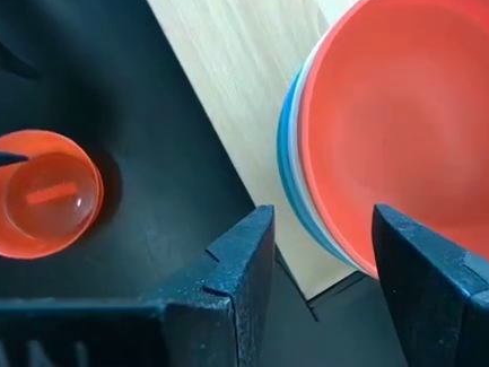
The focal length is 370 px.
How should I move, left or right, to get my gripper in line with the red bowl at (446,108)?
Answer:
right
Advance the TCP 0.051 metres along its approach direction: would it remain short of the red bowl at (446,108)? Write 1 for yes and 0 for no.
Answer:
1
